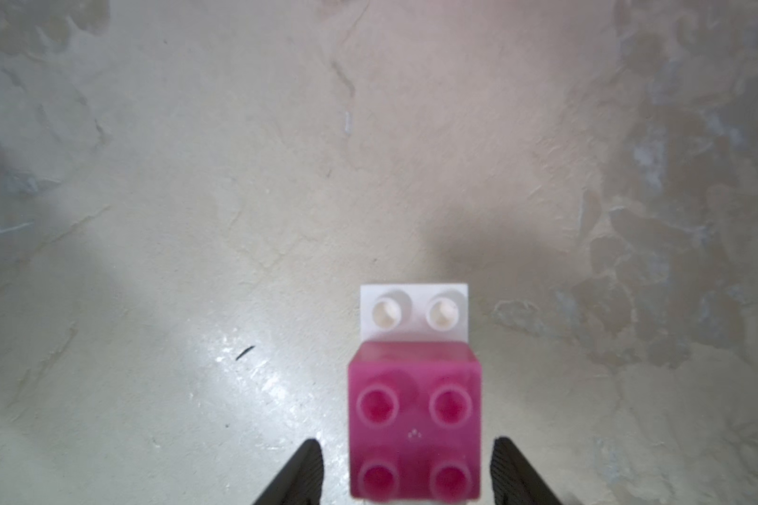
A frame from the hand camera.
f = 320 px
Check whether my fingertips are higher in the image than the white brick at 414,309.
No.
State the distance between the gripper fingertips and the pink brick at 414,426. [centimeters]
Around 2.8 cm.
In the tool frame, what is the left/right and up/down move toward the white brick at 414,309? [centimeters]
0.2 cm to the right / 4.0 cm up.
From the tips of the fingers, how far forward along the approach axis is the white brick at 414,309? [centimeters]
Around 1.5 cm.
